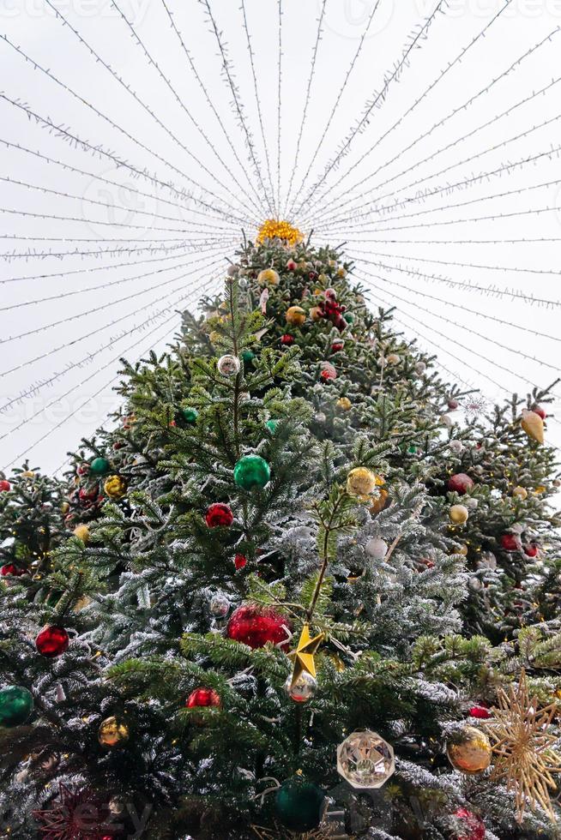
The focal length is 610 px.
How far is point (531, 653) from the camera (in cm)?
116.1
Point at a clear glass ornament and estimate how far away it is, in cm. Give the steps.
Position in the image: (365, 759)
Opposite edges: (346, 738), (385, 782)
Size in pixels = √((385 - 346)² + (782 - 738)²) = 59 px
Real size ≈ 9.9 cm
Depth = focal length × real size / size in pixels = 610 × 9.9 / 59 = 102.4 cm
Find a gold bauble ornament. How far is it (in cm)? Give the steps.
Position in the image: (469, 750)
Opposite edges: (457, 730), (481, 772)
Size in pixels = √((481 - 457)² + (772 - 730)²) = 48 px
Real size ≈ 8.7 cm
Depth = focal length × real size / size in pixels = 610 × 8.7 / 48 = 110.6 cm
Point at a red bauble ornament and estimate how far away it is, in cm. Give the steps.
Position in the image: (258, 627)
Opposite edges: (228, 621), (288, 632)
Size in pixels = √((288 - 228)² + (632 - 621)²) = 61 px
Real size ≈ 12.8 cm
Depth = focal length × real size / size in pixels = 610 × 12.8 / 61 = 128.0 cm
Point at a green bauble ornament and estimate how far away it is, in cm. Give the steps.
Position in the image: (299, 805)
Opposite edges: (292, 778), (306, 831)
Size in pixels = √((306 - 292)² + (831 - 778)²) = 55 px
Real size ≈ 9.1 cm
Depth = focal length × real size / size in pixels = 610 × 9.1 / 55 = 100.9 cm
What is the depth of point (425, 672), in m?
1.107
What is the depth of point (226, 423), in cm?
176.2
